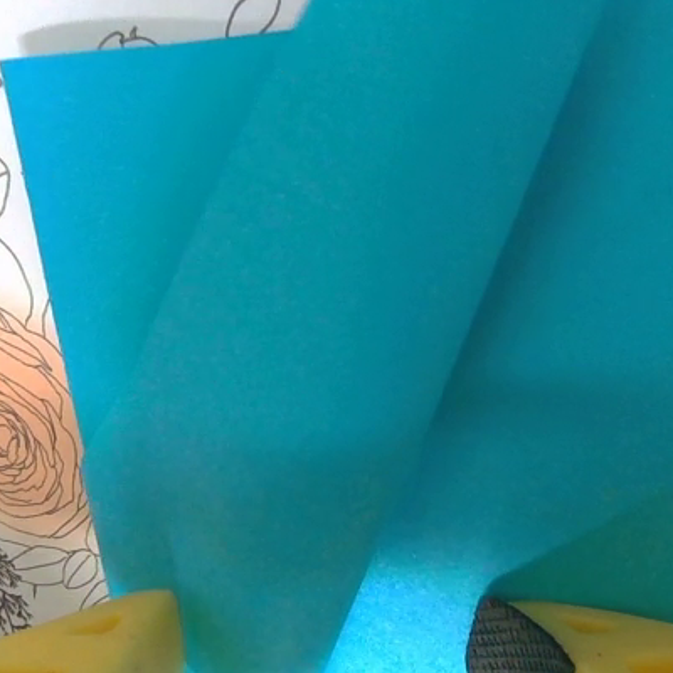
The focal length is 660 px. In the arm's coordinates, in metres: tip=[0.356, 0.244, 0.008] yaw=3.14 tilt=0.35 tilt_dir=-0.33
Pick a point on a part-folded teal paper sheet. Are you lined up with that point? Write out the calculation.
Part-folded teal paper sheet: at (448, 281)
Going straight down, the gripper lands at: (348, 616)
Gap right in the picture ≈ 0.013 m
Gap up in the picture ≈ 0.049 m
Picture right, in the arm's axes = (cos(yaw), sin(yaw)) = (cos(3.14), sin(3.14)) = (-1.000, 0.002)
Picture up, in the arm's axes = (-sin(yaw), cos(yaw)) = (-0.002, -1.000)
Move = gap right × picture right + gap up × picture up = 0.013 × (-1.000, 0.002) + 0.049 × (-0.002, -1.000) = (-0.013, -0.049) m
Target = tip + move = (0.356, 0.244) + (-0.013, -0.049) = (0.343, 0.195) m
Length of the move = √((-0.013)² + (-0.049)²) = 0.051 m
Lined up (within 0.02 m)? 0.051 ≥ 0.02, so no
